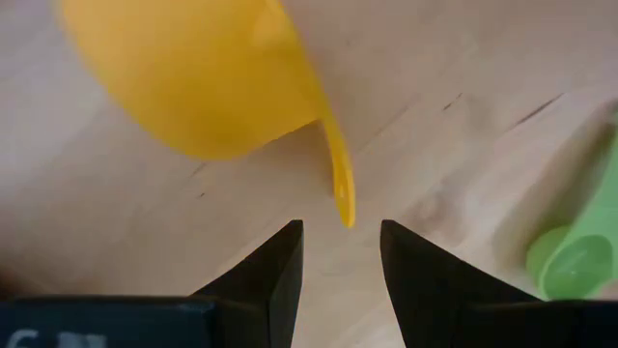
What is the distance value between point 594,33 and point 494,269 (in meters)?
0.151

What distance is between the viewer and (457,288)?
61 millimetres

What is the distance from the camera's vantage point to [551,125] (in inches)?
7.04

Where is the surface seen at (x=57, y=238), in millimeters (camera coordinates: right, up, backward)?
(-127, -30, -154)

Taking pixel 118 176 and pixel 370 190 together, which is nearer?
pixel 118 176

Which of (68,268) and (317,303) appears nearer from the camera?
(68,268)

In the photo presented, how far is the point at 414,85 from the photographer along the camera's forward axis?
0.511 ft

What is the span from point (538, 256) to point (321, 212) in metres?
0.143

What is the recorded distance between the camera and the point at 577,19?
0.515 ft

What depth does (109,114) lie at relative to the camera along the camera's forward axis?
0.137 m

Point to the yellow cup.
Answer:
[208,72]

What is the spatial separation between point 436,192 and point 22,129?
20.7cm

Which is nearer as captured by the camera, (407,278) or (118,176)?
(407,278)

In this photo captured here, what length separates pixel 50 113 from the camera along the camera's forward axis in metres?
0.133

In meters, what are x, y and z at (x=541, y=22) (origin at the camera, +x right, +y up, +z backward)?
(0.115, 0.077, -0.154)

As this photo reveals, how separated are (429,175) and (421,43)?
0.232ft

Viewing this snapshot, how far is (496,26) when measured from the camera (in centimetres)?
15.1

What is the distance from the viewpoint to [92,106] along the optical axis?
0.135 meters
